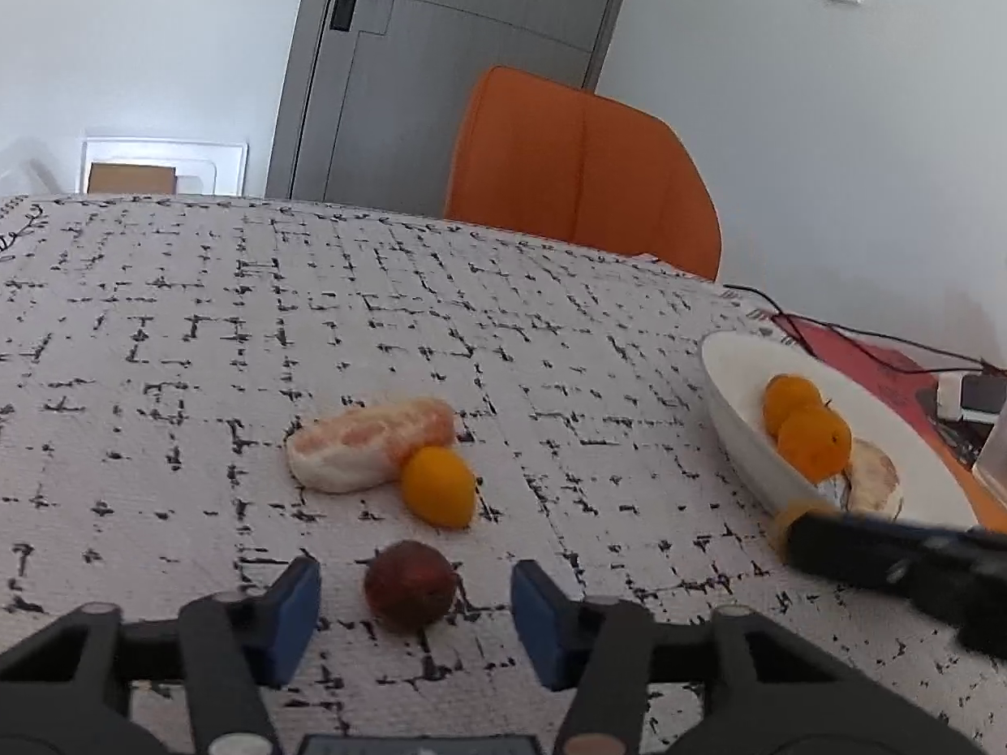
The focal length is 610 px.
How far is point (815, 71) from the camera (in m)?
0.837
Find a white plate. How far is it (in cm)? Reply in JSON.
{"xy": [742, 366], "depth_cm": 32.5}
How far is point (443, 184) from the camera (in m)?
1.655
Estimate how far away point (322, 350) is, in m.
0.267
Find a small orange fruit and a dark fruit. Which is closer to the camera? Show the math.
Small orange fruit: pixel (814, 439), depth: about 25.8 cm
Dark fruit: pixel (413, 582), depth: about 15.6 cm
Compare the depths: 15.6 < 25.8
Closer to the camera: dark fruit
